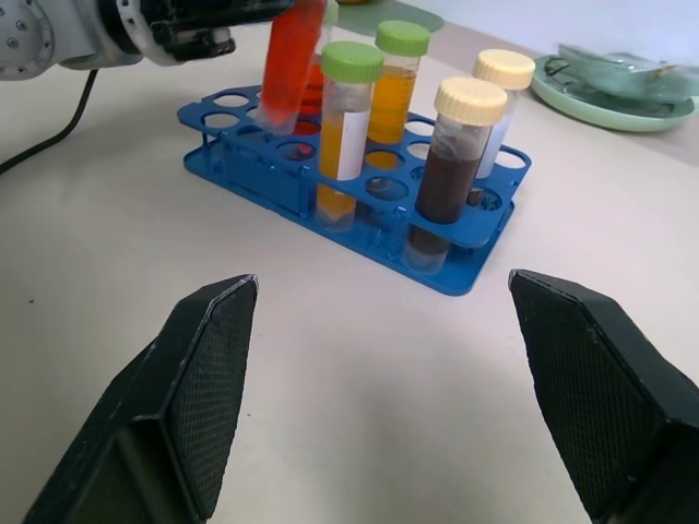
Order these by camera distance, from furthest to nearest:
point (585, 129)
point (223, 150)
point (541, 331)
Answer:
point (585, 129)
point (223, 150)
point (541, 331)

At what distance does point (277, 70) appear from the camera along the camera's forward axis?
0.925 feet

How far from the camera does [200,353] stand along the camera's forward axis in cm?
6.7

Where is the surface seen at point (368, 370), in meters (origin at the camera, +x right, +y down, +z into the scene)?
(0.011, 0.056, 0.223)

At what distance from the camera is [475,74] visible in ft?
0.866

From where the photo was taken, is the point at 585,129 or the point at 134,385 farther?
the point at 585,129

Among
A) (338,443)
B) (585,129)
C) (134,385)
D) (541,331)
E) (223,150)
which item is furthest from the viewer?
(585,129)

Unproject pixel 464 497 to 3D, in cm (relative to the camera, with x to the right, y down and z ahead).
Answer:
(5.0, 9.9, 18.2)

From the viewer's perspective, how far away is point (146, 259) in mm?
268

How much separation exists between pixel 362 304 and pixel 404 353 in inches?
1.61

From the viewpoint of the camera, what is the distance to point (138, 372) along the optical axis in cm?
6.2

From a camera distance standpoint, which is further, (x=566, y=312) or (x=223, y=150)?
(x=223, y=150)

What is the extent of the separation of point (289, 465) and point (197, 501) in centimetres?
12.9

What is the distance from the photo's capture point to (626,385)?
6.3 cm

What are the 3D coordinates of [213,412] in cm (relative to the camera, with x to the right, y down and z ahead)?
(-2.2, 2.5, 7.2)

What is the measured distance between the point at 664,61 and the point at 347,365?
67.7 centimetres

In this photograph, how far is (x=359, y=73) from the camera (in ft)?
0.753

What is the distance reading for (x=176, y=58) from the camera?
0.277 meters

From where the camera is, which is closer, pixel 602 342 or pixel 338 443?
pixel 602 342

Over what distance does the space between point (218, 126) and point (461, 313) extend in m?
0.229

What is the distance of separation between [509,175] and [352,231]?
11.7 centimetres

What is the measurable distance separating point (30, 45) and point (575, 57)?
58.2 centimetres

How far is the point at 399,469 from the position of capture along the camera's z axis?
187mm
